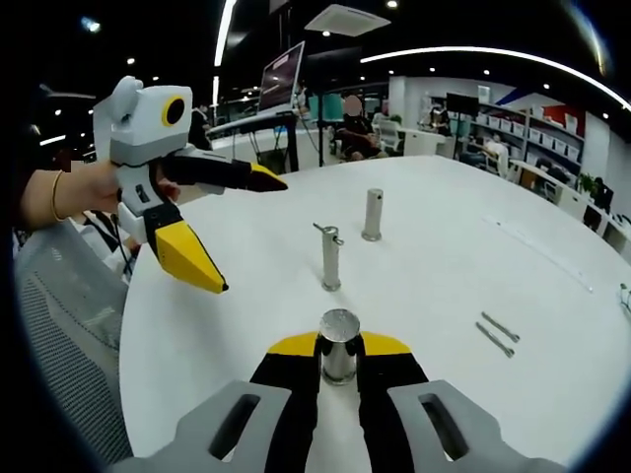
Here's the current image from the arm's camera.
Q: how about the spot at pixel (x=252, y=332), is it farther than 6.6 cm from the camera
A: yes
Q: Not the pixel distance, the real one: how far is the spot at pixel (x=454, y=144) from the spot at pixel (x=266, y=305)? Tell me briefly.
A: About 409 cm.
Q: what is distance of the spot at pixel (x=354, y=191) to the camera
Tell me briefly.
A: Depth: 42 cm.
